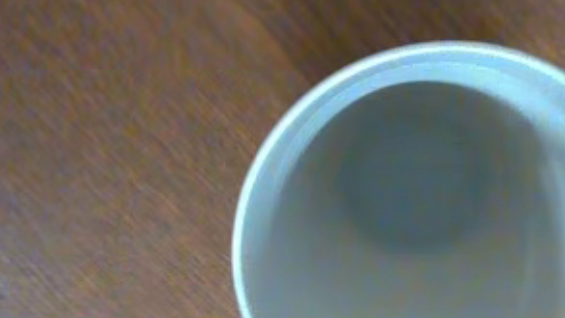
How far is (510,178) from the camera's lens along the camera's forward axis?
18.5cm

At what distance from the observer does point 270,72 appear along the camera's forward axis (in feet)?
0.650

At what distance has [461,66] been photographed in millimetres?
110

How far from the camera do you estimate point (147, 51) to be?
0.667 ft

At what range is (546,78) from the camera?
10.2cm

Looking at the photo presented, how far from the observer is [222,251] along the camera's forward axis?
0.208 metres

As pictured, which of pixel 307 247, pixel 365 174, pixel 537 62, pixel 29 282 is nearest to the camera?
pixel 537 62

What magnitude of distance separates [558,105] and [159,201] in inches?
5.33

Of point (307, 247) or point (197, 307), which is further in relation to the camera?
point (197, 307)

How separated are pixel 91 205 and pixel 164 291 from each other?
0.120 ft

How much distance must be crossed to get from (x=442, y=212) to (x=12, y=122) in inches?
5.47

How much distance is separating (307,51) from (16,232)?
0.111m

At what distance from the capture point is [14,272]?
0.720 ft

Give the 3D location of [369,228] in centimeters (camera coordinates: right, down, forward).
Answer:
(2.8, 2.2, 19.7)

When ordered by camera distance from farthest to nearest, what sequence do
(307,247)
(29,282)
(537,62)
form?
(29,282), (307,247), (537,62)

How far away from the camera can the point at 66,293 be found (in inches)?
8.58

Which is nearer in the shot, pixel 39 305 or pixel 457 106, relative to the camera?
pixel 457 106

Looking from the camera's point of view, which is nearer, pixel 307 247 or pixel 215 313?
pixel 307 247

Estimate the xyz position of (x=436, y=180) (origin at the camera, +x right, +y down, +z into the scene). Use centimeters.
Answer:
(4.9, 0.7, 19.3)

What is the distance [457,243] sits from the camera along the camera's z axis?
192 mm

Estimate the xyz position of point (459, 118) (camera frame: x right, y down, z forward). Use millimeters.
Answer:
(55, -12, 187)

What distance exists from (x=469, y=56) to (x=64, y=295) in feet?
0.543

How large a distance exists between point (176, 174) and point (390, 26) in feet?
0.269
